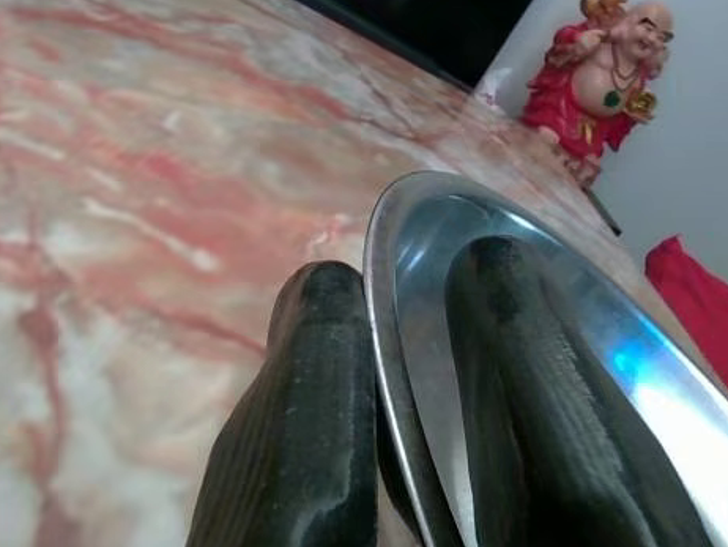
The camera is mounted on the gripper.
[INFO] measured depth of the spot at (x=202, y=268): 32.1 cm
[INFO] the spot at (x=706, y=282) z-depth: 106.3 cm
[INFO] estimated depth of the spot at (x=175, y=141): 40.4 cm
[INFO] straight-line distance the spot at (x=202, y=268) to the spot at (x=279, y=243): 6.4 cm
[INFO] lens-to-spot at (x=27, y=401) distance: 22.0 cm
